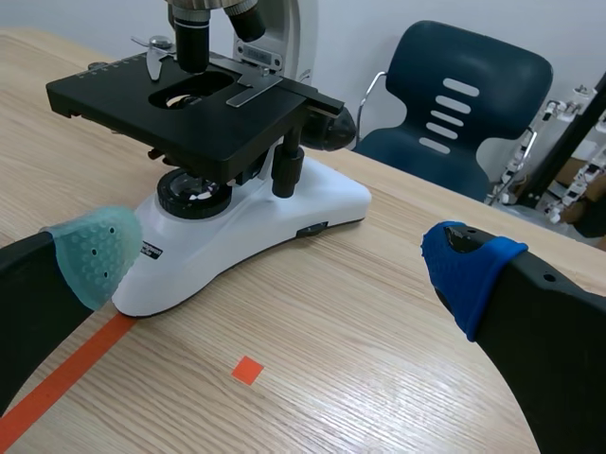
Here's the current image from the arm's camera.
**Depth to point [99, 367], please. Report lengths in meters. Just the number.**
0.282

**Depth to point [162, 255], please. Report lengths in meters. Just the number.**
0.301

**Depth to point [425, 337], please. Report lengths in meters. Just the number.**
0.358

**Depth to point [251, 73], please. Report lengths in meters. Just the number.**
0.303

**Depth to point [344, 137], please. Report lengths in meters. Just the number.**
0.367

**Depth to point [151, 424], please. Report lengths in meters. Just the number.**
0.260

